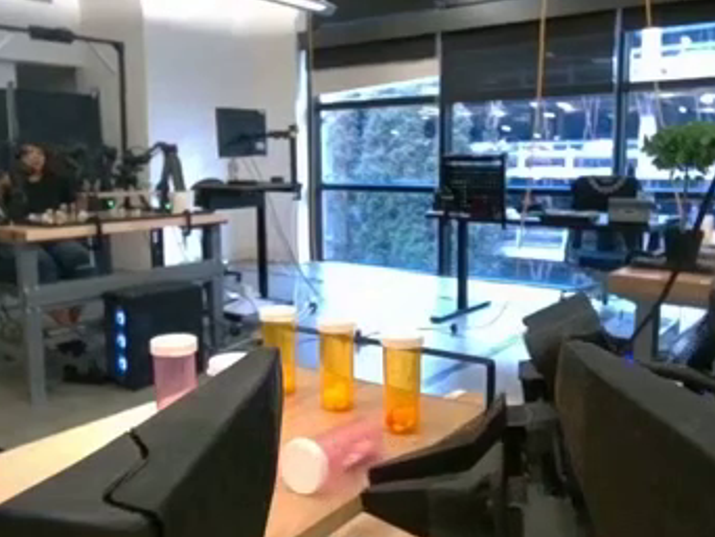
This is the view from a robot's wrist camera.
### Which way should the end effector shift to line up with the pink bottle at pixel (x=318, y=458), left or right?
left

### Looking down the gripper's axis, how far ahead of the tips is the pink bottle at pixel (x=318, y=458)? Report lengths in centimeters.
20.7

